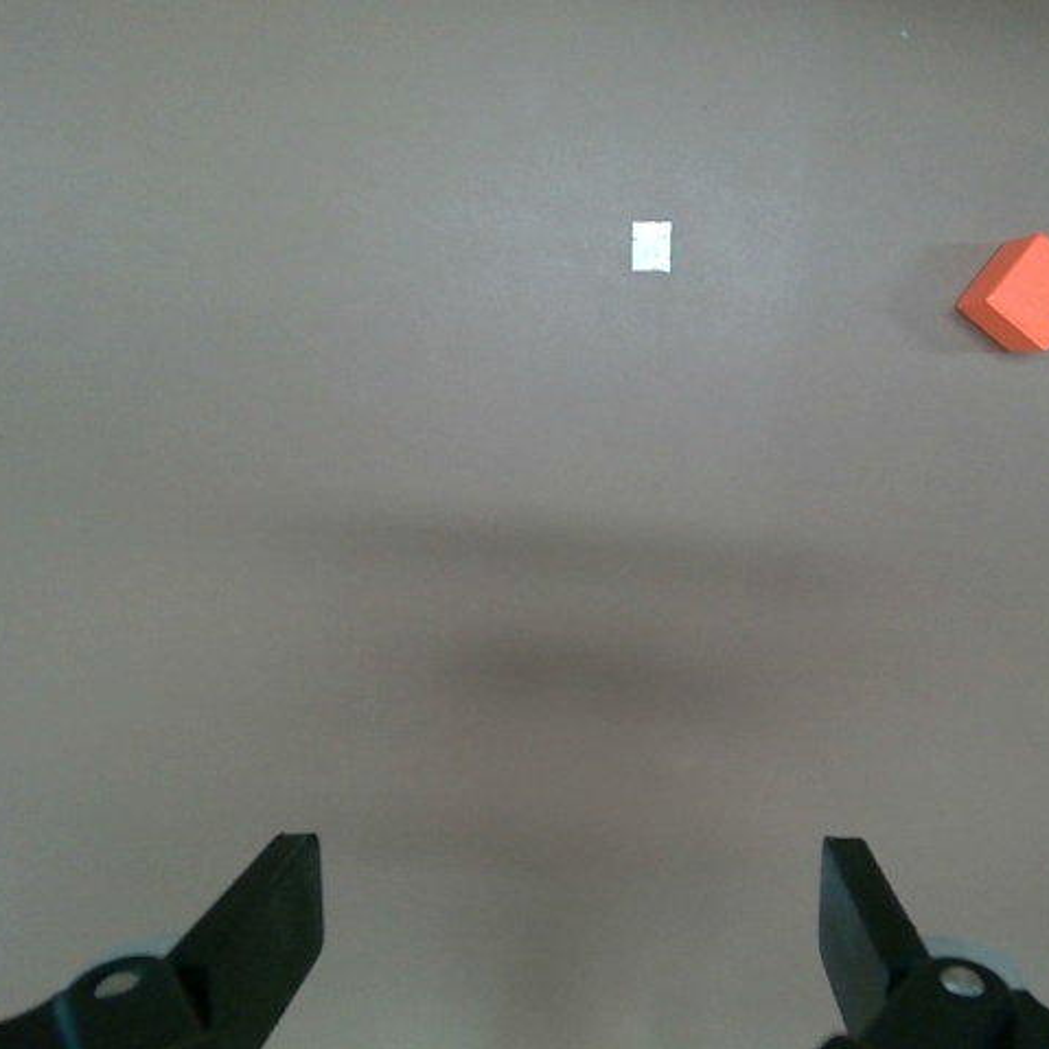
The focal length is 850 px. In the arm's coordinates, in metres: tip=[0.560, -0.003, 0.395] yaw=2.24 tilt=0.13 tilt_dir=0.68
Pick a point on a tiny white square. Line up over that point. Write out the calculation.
Tiny white square: pixel (653, 248)
Spot straight below the gripper: (609, 495)
Error right in the image ≈ 0.030 m
Error up in the image ≈ 0.154 m
Image right, in the arm's axes = (cos(yaw), sin(yaw)) = (cos(2.24), sin(2.24)) = (-0.620, 0.784)
Image up, in the arm's axes = (-sin(yaw), cos(yaw)) = (-0.784, -0.620)
Move = error right × image right + error up × image up = 0.030 × (-0.620, 0.784) + 0.154 × (-0.784, -0.620) = (-0.139, -0.072) m
New position = tip + move = (0.560, -0.003) + (-0.139, -0.072) = (0.421, -0.075) m
Distance to move = √((-0.139)² + (-0.072)²) = 0.157 m
Lined up to begin with (within 0.02 m)? 0.157 ≥ 0.02, so no
